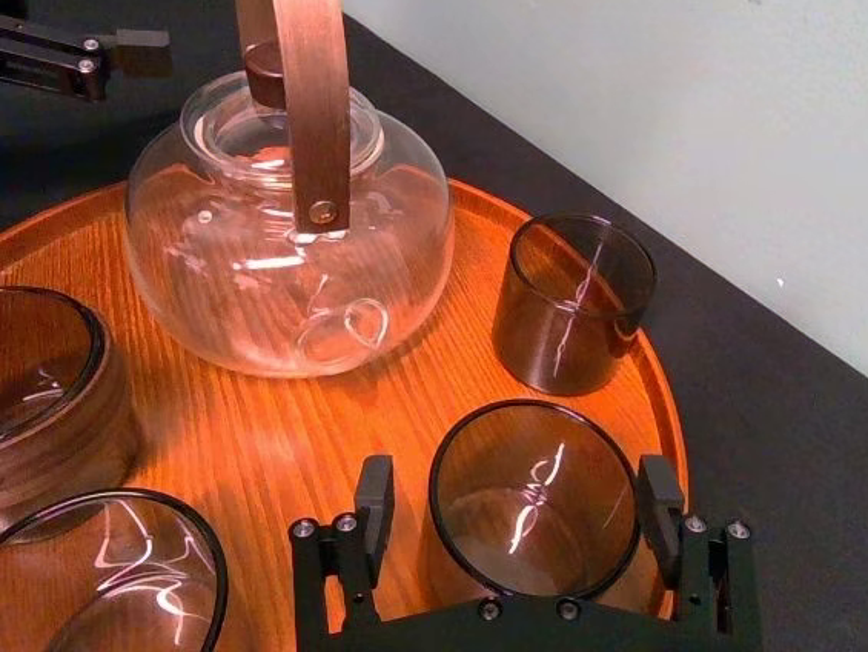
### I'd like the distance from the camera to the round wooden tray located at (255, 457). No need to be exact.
~240 mm

